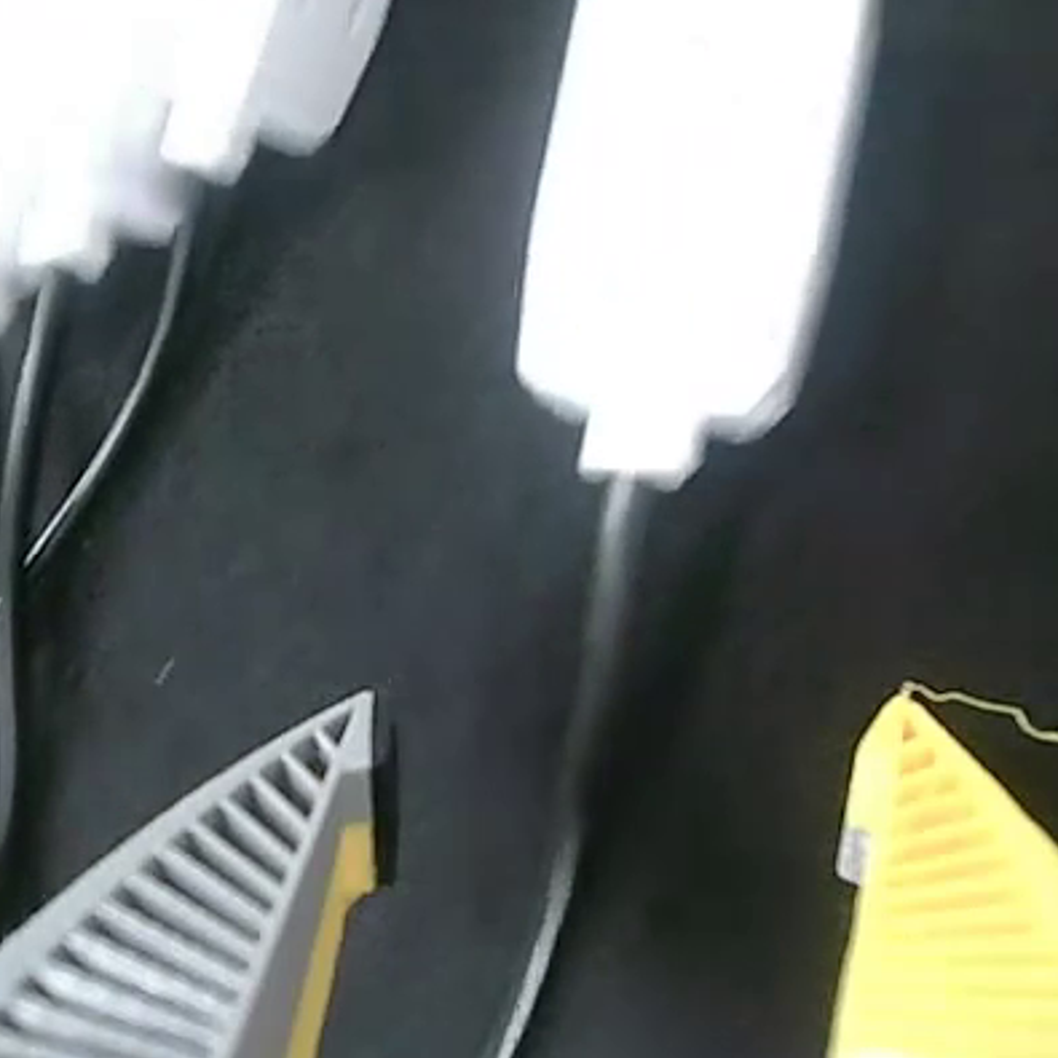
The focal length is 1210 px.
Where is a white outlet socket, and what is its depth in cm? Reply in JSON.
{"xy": [703, 167], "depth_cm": 13.2}
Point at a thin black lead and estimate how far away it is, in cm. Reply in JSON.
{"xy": [561, 850], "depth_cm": 14.5}
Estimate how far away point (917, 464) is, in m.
0.138
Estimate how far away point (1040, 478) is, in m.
0.134
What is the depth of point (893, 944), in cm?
9.4
